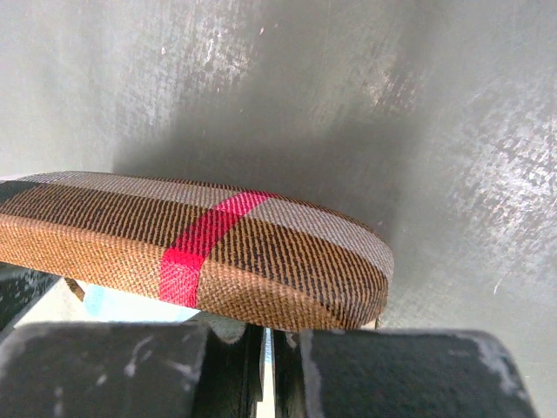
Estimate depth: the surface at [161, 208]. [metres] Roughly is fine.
0.09
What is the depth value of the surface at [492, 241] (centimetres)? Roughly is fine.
12
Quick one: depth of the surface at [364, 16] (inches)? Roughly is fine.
4
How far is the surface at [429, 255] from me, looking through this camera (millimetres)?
126
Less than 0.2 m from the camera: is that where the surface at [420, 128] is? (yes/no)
Yes
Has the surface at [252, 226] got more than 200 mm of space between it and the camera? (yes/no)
No
